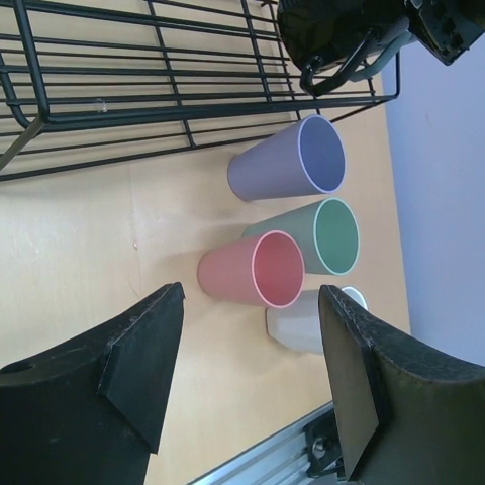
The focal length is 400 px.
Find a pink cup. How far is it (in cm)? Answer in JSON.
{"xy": [241, 282], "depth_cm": 38.6}
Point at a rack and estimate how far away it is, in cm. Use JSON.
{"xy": [150, 78], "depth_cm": 42.6}
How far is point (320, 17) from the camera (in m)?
0.346
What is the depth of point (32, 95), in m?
0.340
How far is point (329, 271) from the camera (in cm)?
42.3
